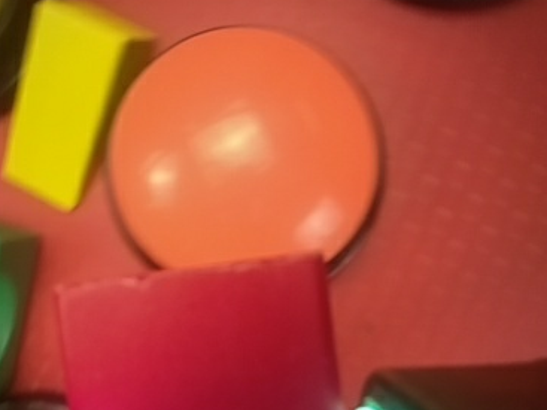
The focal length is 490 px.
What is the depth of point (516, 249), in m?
0.161
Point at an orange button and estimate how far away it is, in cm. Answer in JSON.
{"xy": [246, 151], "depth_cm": 13.2}
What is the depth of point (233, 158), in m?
0.132
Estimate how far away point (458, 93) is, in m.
0.159
